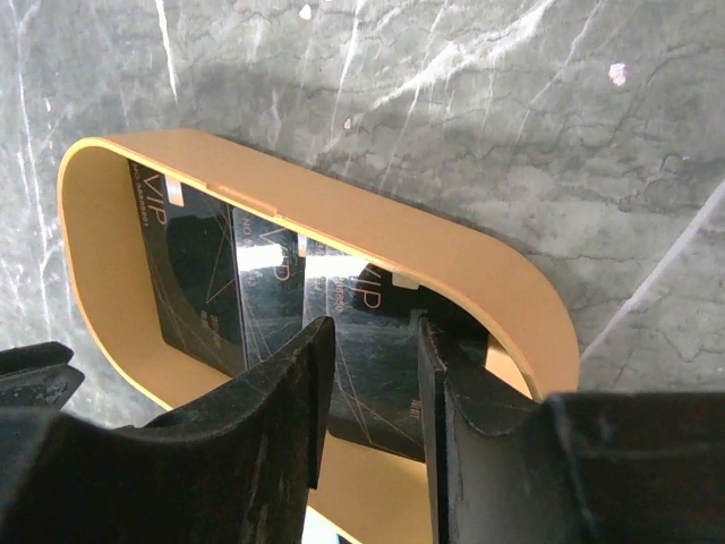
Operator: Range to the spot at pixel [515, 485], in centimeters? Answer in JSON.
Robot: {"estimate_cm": 4.6}
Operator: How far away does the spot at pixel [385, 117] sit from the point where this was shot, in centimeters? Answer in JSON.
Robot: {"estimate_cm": 14.8}
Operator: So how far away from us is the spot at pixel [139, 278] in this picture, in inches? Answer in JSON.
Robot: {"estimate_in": 8.4}
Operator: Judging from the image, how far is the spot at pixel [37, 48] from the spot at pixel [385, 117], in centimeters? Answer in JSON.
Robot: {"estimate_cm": 19.5}
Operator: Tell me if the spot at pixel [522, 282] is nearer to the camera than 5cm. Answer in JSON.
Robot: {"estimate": false}
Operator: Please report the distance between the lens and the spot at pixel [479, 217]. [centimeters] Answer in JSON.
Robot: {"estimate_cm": 14.2}
